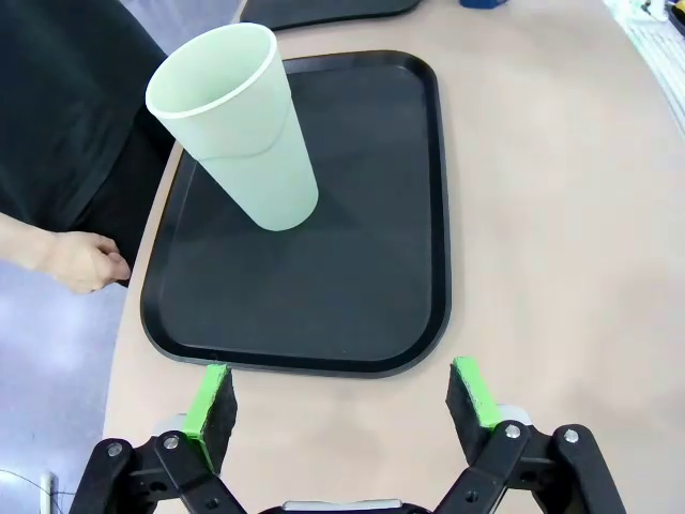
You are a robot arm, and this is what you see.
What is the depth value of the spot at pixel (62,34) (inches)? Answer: Approximately 13.0 in.
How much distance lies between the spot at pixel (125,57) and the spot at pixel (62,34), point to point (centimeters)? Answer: Best guess: 11.1 cm.
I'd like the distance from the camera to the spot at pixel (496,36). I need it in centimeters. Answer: About 39.6 cm.
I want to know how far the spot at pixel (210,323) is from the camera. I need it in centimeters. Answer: Roughly 31.3 cm.
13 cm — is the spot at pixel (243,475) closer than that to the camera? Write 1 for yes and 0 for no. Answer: 0
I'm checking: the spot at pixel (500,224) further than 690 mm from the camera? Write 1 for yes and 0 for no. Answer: 0
